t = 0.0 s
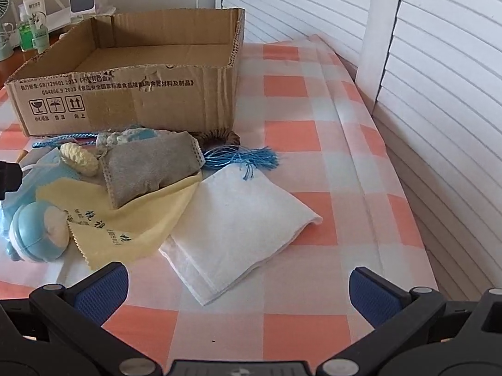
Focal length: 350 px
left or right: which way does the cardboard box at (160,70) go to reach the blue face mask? Left.
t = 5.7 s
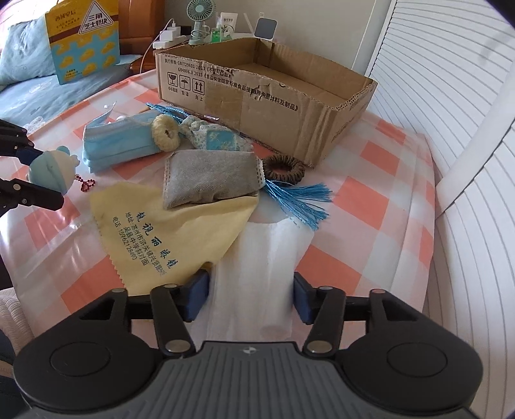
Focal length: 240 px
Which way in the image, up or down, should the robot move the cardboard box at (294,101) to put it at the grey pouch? Down.
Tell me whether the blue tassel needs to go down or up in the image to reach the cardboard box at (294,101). Up.
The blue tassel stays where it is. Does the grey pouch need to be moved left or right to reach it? Right.
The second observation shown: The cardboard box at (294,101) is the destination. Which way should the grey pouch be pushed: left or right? Right.
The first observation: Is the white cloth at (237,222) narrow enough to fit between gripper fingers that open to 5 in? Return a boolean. True
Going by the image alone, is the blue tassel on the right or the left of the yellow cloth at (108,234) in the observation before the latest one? Right.
